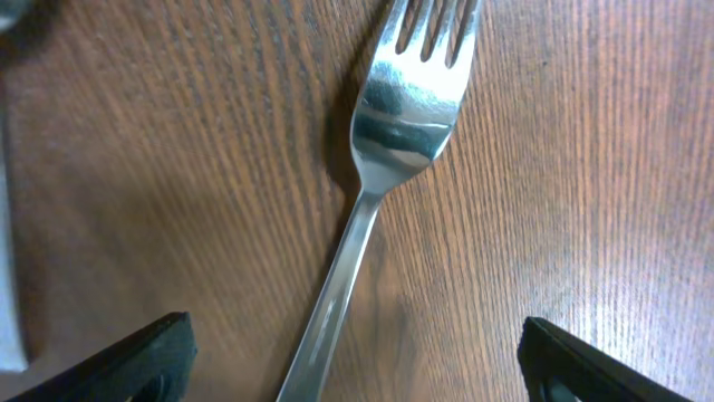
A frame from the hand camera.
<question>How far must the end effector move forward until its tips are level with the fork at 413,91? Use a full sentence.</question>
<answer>The forward offset of the fork at 413,91 from the gripper's fingertips along the gripper's axis is 0.9 inches.</answer>
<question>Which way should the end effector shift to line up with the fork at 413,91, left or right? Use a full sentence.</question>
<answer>With respect to the fingers, the fork at 413,91 is located on the right.</answer>
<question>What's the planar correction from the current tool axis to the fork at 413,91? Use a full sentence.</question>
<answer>To line the gripper up with the fork at 413,91 in its own frame, it should move 0.6 inches to the right and 2.3 inches up.</answer>
